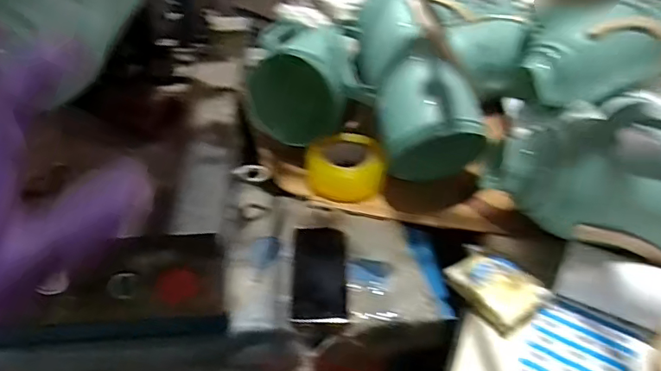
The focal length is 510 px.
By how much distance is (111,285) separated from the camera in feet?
1.892

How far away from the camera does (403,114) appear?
747 millimetres

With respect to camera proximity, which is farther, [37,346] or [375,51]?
[375,51]

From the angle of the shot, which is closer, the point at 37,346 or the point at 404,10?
the point at 37,346

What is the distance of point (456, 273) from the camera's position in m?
0.643

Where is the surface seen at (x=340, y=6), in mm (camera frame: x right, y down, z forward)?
(25, -438, 1260)

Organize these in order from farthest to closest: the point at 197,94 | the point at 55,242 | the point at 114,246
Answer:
the point at 197,94
the point at 114,246
the point at 55,242

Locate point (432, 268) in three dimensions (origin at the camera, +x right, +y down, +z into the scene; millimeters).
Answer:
(139, 114, 701)

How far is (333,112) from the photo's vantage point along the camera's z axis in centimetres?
83.3

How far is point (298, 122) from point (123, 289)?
55.3 cm

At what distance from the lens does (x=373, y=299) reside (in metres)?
0.656

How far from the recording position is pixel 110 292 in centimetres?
57.7

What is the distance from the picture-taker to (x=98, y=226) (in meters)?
0.248

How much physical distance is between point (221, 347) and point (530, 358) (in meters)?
0.359

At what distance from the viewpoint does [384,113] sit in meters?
0.761

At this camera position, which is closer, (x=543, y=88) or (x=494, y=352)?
(x=494, y=352)

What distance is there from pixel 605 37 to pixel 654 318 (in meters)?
0.466

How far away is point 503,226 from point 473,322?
203mm

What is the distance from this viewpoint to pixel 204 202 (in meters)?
0.569

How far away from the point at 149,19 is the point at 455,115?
0.459 m

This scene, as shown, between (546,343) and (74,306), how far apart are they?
0.539 m

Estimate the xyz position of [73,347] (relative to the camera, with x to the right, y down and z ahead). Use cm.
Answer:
(-30.3, 19.1, 60.0)

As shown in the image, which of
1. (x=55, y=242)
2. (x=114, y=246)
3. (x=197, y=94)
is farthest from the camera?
(x=197, y=94)
